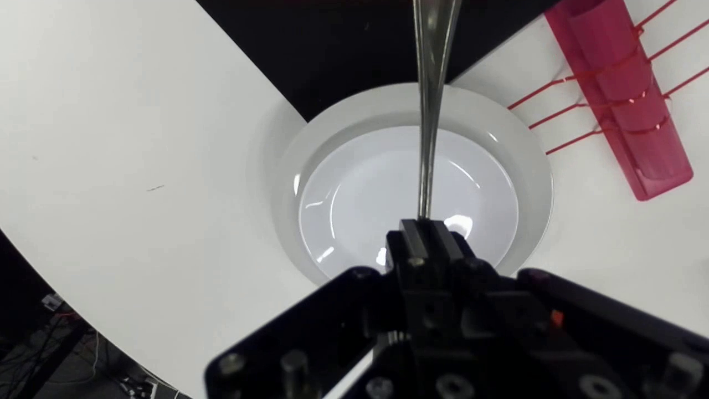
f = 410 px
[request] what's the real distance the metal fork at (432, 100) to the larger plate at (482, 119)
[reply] 14.8 cm
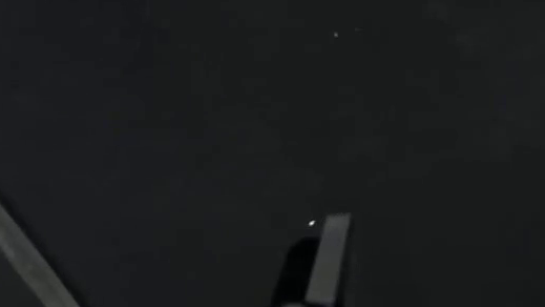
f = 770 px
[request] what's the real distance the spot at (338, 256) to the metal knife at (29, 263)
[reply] 22.4 cm
